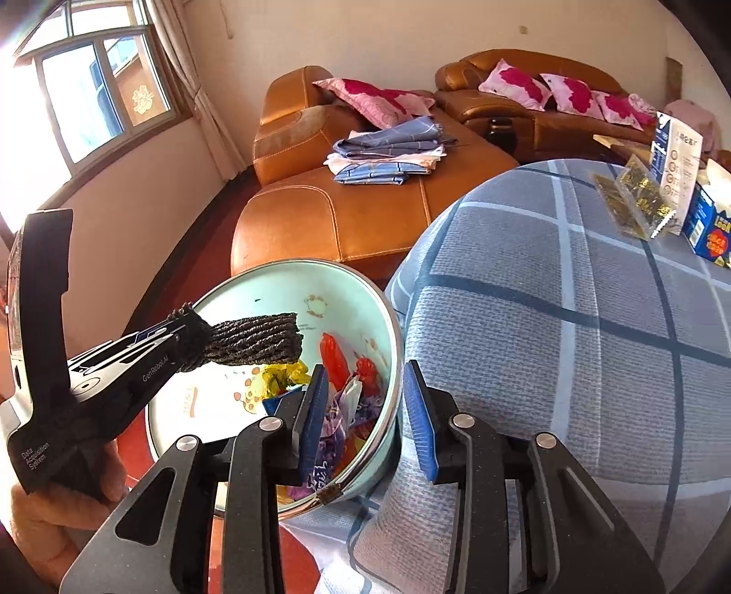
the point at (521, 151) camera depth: 1.38 metres
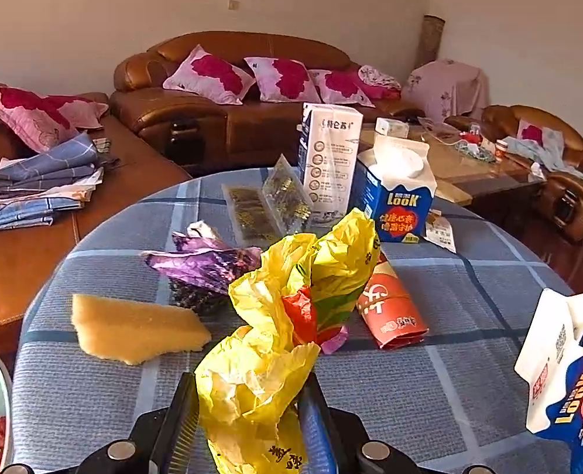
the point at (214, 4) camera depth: 2.33 metres
